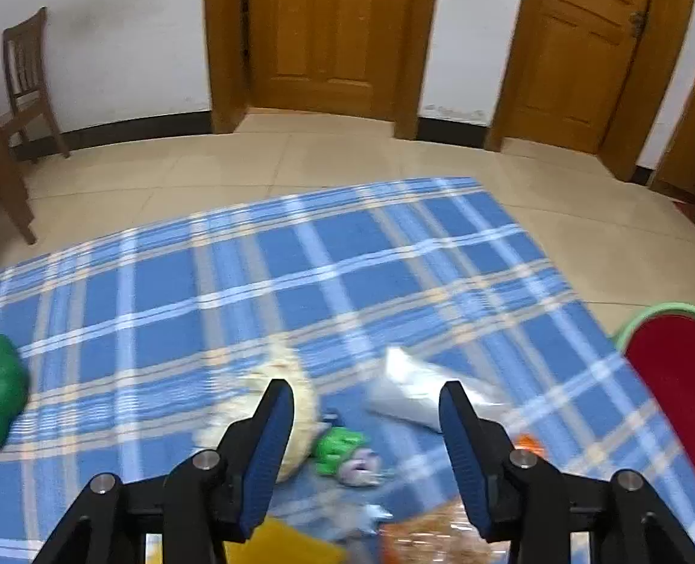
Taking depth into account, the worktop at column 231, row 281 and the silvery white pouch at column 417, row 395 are 0.156 meters apart.
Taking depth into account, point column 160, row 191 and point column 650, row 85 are 2.474 meters apart.
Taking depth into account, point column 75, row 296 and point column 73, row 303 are 0.008 meters apart.
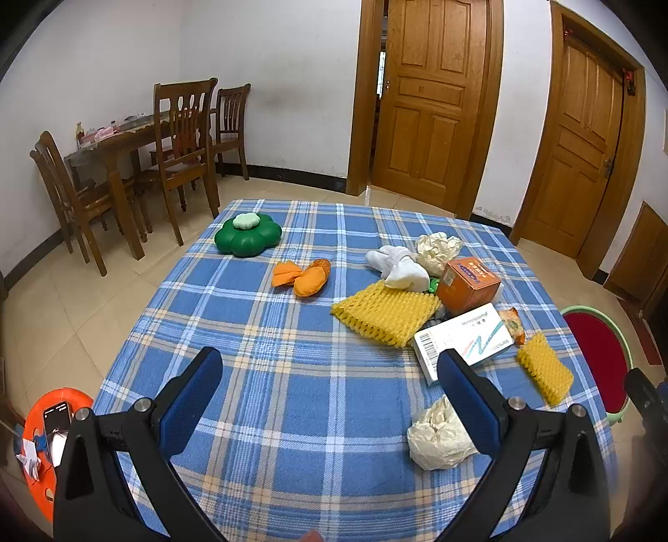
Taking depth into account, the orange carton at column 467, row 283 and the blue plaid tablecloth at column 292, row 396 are 0.183 meters apart.
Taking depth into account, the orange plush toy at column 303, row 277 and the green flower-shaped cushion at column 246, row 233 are 0.116 meters apart.
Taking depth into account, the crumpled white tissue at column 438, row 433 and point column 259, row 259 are 0.284 meters apart.
